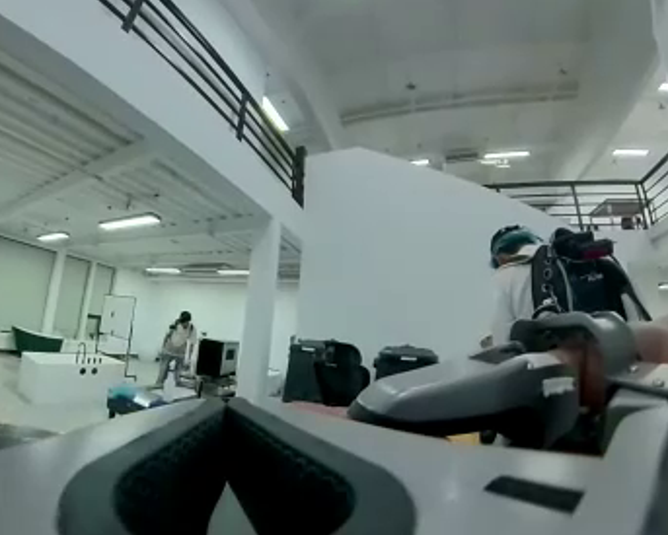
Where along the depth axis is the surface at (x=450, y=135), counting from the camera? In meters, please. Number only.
7.72
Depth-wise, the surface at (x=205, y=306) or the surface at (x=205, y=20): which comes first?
surface at (x=205, y=20)
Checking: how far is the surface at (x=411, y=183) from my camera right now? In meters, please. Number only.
3.98
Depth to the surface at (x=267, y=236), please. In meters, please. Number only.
3.24
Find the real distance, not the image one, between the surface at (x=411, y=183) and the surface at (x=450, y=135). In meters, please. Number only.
4.90
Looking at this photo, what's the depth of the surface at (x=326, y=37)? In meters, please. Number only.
4.75
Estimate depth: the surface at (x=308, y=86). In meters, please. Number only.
4.83
